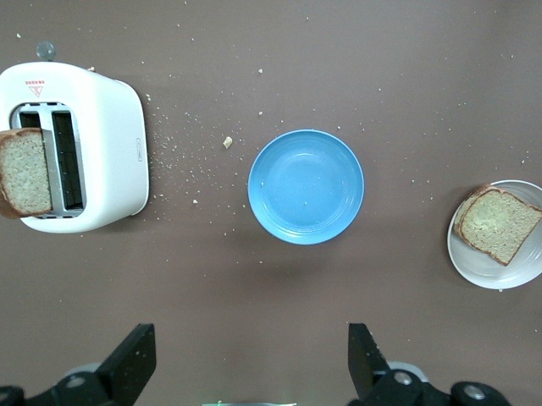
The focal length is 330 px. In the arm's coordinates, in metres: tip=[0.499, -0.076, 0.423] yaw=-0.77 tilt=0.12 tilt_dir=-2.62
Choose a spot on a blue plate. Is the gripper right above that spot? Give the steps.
Blue plate: at (306, 179)
Spot straight below the gripper: (275, 192)
Gap right in the image ≈ 0.053 m
Gap up in the image ≈ 0.023 m
Image right, in the arm's axes = (cos(yaw), sin(yaw)) = (cos(-0.77), sin(-0.77)) = (0.718, -0.696)
Image up, in the arm's axes = (-sin(yaw), cos(yaw)) = (0.696, 0.718)
Move = gap right * image right + gap up * image up = 0.053 * (0.718, -0.696) + 0.023 * (0.696, 0.718) = (0.054, -0.020) m
Target = tip + move = (0.499, -0.076) + (0.054, -0.020) = (0.553, -0.096) m
Distance to move = sqrt(0.054^2 + (-0.020)^2) = 0.058 m
Lined up (within 0.02 m)? 0.058 >= 0.02, so no
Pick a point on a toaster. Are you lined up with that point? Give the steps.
Toaster: at (87, 113)
Spot straight below the gripper: (275, 192)
Gap right in the image ≈ -0.233 m
Gap up in the image ≈ 0.130 m
Image right, in the arm's axes = (cos(yaw), sin(yaw)) = (cos(-0.77), sin(-0.77)) = (0.718, -0.696)
Image up, in the arm's axes = (-sin(yaw), cos(yaw)) = (0.696, 0.718)
Move = gap right * image right + gap up * image up = -0.233 * (0.718, -0.696) + 0.130 * (0.696, 0.718) = (-0.077, 0.256) m
Target = tip + move = (0.499, -0.076) + (-0.077, 0.256) = (0.422, 0.180) m
Distance to move = sqrt((-0.077)^2 + 0.256^2) = 0.267 m
Lined up (within 0.02 m)? 0.267 >= 0.02, so no
